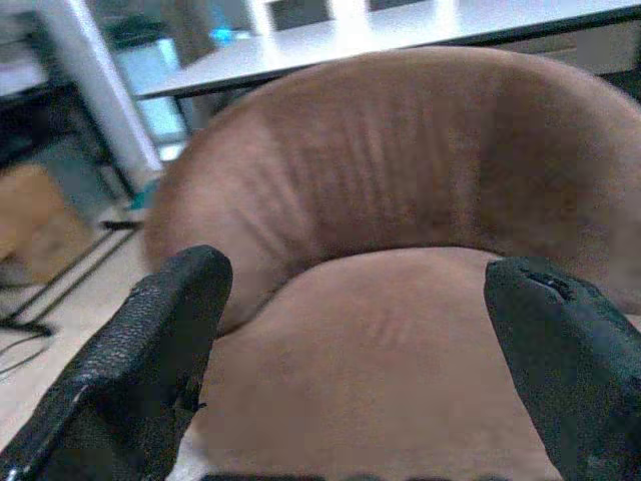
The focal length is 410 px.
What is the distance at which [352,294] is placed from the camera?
0.751 metres

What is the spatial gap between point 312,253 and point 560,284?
0.783 metres

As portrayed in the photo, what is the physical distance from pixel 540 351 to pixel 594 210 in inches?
24.41

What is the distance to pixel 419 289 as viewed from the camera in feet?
2.373

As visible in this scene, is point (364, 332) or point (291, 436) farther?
point (364, 332)

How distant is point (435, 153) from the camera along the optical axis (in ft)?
2.492

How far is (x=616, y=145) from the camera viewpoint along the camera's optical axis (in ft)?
1.880

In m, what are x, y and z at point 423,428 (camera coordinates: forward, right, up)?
(0.516, 0.126, -0.238)

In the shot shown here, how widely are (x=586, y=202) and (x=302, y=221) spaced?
1.586ft

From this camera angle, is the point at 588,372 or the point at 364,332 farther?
the point at 364,332

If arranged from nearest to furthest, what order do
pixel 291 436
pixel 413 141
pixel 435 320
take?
pixel 291 436 < pixel 435 320 < pixel 413 141

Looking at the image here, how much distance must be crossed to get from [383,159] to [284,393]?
0.456 meters

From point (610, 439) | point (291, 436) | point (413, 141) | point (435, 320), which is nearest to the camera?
point (610, 439)

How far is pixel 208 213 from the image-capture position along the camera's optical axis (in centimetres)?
70.7

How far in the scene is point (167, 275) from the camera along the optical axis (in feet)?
0.267

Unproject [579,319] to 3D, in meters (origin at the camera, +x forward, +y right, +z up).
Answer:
(0.069, 0.043, -0.013)

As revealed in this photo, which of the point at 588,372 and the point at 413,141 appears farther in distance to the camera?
the point at 413,141

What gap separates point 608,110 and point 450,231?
0.324m

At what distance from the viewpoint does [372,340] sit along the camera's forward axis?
637 mm

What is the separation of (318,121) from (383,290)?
34.4 centimetres

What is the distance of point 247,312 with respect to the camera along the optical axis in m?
0.769

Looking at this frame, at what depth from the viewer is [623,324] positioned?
0.067 meters

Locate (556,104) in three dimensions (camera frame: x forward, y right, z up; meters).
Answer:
(0.638, 0.366, 0.215)
